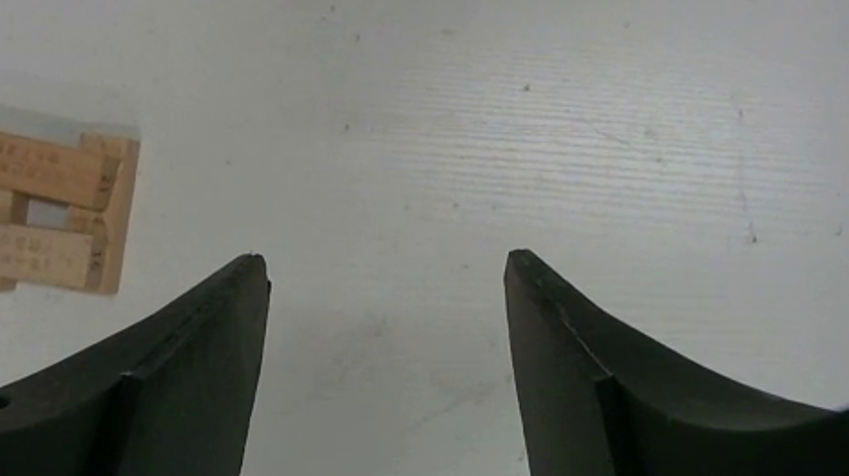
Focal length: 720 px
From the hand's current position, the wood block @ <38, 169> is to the left.
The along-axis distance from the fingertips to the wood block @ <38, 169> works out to 130 mm.
